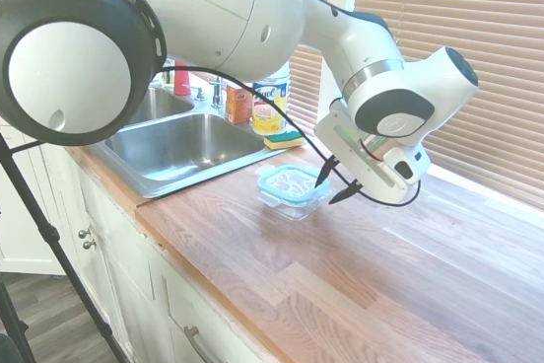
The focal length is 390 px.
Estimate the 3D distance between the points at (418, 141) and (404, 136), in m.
0.066
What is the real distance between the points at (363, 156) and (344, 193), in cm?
9.5
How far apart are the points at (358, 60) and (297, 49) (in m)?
0.168
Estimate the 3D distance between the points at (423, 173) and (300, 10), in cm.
36.3
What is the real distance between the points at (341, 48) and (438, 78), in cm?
13.0
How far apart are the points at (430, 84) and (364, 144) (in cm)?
16.5
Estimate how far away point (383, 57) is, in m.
0.496
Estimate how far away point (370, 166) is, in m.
0.655
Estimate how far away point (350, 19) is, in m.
0.516
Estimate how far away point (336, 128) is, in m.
0.671
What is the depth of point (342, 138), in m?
0.669
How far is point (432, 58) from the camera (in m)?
0.498
